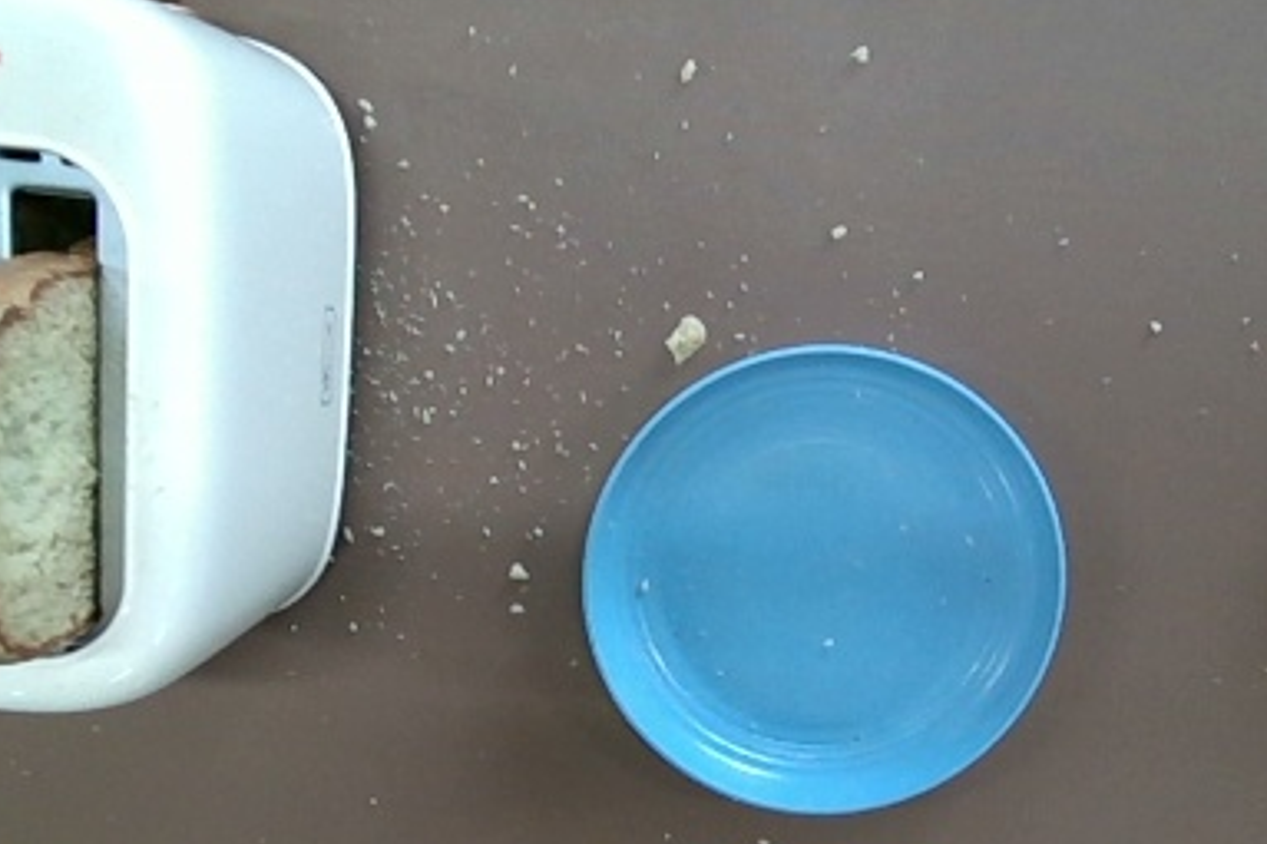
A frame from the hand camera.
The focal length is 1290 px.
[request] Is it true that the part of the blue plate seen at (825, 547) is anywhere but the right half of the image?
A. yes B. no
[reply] B.
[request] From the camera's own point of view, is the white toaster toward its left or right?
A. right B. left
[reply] B.
